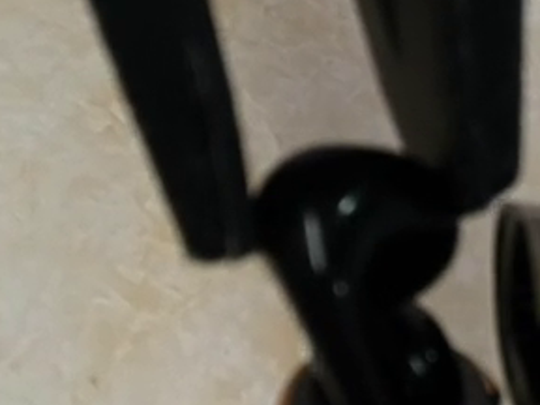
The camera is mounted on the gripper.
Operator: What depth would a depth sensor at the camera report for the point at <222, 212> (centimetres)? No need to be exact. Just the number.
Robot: 8
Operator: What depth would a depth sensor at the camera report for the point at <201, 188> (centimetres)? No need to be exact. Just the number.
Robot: 7
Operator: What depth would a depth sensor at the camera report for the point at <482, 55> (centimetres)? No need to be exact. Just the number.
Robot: 7
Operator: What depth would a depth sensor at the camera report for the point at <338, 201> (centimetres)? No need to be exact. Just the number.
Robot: 8
